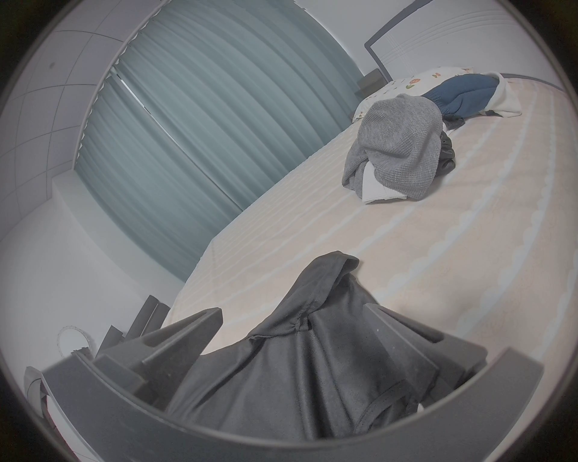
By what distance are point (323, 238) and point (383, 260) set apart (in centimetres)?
12.5

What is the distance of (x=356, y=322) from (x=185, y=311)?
0.67 m

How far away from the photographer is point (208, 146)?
1.20 m

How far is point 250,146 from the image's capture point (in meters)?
1.23

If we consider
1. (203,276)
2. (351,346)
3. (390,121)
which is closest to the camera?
(351,346)

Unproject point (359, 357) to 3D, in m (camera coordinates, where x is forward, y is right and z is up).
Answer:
(0.107, 0.063, -0.112)

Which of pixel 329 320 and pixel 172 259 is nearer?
pixel 329 320

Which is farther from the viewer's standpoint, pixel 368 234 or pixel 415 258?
pixel 368 234

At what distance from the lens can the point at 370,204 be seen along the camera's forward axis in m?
0.26

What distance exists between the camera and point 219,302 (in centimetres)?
38.4

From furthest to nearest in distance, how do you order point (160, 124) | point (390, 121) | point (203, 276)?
point (160, 124) > point (203, 276) > point (390, 121)

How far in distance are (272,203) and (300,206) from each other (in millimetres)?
298

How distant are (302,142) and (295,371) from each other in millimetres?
1426

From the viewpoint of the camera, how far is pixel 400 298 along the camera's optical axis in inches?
5.05

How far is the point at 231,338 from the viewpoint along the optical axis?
24.8 centimetres

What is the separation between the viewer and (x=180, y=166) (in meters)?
1.25

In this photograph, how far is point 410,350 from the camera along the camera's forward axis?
44 mm

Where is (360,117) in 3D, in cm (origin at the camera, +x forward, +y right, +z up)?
(81.6, 46.7, 74.2)

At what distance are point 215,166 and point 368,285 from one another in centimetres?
151.0

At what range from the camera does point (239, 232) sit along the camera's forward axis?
77.9cm

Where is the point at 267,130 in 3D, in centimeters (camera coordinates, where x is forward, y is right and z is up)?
(116.2, -17.5, 85.1)

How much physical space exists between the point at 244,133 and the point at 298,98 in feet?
1.77

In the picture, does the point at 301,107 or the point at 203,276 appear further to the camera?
the point at 301,107
